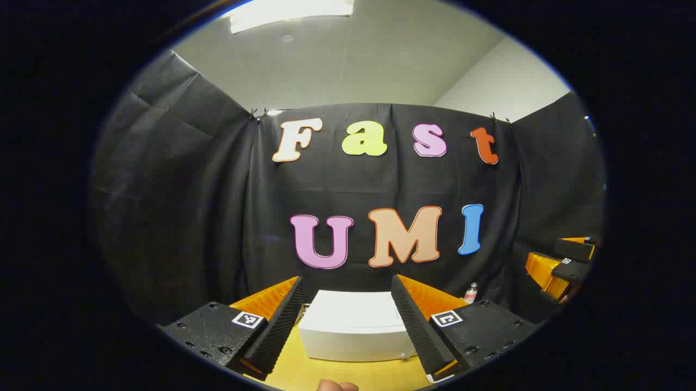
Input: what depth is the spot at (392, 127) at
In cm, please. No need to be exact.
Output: 82
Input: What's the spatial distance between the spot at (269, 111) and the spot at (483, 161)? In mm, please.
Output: 1360
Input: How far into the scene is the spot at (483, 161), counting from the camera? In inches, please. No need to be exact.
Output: 28
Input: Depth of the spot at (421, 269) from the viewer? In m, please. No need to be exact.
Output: 0.69
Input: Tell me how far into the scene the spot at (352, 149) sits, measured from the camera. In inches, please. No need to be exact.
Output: 33
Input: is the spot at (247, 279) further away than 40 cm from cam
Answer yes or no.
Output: Yes.
